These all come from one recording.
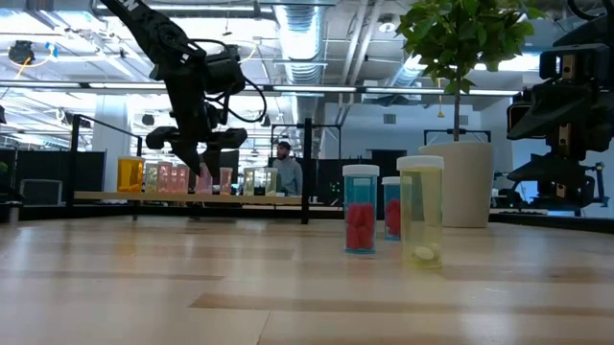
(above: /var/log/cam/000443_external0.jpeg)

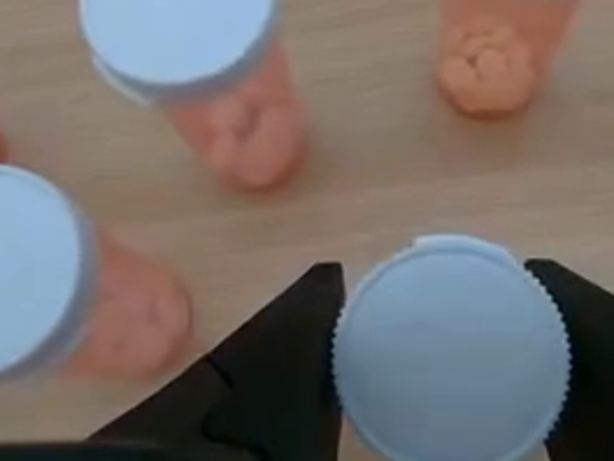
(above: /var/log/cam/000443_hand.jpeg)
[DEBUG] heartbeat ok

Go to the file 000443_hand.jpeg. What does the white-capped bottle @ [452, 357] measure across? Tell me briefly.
To grasp the white-capped bottle @ [452, 357], the gripper must open about 2.7cm.
